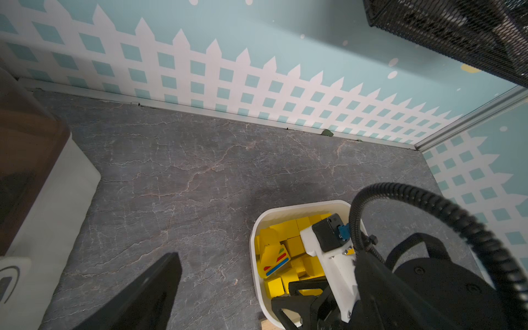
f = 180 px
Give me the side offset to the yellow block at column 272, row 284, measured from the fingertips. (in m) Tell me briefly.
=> Estimate: 0.01 metres right.
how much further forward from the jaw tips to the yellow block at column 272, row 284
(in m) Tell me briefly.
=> 0.13 metres.
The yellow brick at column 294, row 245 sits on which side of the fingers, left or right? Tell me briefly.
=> right
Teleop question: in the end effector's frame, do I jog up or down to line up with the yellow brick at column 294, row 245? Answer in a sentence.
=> Move down.
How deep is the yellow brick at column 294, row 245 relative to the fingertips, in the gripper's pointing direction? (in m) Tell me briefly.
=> 0.18 metres forward.
